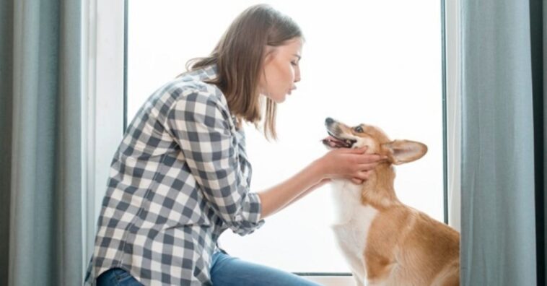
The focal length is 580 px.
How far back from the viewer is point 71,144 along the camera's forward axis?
1620mm

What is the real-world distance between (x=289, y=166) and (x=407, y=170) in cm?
41

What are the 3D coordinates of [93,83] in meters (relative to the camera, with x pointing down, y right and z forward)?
(-0.20, -0.60, 1.92)

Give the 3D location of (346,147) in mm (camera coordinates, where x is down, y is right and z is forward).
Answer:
(13, 198, 1559)

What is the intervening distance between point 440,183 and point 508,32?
0.72m

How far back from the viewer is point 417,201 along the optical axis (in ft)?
6.53

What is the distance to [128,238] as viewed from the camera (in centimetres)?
134

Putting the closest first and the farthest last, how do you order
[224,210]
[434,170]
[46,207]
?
[224,210], [46,207], [434,170]

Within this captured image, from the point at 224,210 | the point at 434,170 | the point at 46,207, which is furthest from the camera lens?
the point at 434,170

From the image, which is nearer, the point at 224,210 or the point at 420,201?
the point at 224,210

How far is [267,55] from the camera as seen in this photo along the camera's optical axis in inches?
58.9

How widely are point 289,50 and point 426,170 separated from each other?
29.3 inches

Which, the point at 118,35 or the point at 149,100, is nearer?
the point at 149,100

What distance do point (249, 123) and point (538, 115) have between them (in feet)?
2.49

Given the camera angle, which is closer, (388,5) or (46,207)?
(46,207)

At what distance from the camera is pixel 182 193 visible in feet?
4.49

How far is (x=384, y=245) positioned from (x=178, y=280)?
0.53m

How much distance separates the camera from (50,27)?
5.55 feet

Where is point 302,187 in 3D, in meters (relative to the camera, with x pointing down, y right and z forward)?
(0.12, 0.08, 1.52)

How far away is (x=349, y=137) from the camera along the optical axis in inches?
61.5

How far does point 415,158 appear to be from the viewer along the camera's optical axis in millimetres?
1549

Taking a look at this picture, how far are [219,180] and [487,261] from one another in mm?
668

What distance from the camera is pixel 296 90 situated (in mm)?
2035
